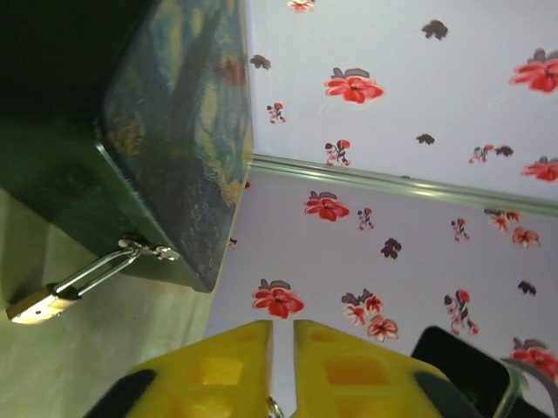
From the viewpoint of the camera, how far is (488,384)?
0.470 feet

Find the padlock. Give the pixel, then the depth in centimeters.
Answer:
(39, 305), 19.2 centimeters

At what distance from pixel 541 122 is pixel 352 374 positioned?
2.762 ft

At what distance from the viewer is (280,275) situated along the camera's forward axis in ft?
2.69

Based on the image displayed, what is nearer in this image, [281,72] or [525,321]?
[281,72]

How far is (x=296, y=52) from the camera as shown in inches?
25.69

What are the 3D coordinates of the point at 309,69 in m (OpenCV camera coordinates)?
(0.062, -0.278, 0.680)

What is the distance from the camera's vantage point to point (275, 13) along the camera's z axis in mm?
592

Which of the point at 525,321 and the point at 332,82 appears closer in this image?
the point at 332,82

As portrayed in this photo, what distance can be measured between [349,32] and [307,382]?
0.65 meters

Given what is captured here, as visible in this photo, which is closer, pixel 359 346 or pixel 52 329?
pixel 359 346

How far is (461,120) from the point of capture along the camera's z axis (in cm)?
72.6

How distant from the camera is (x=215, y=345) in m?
0.07

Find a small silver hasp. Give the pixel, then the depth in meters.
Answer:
[144, 252], 0.218 meters

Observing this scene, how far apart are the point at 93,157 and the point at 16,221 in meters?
0.11

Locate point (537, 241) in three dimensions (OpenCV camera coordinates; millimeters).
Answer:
(666, 85, 874)

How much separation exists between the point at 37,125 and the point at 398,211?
89.0 cm

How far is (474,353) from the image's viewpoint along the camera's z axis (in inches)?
5.95

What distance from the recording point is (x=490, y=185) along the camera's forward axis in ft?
2.91
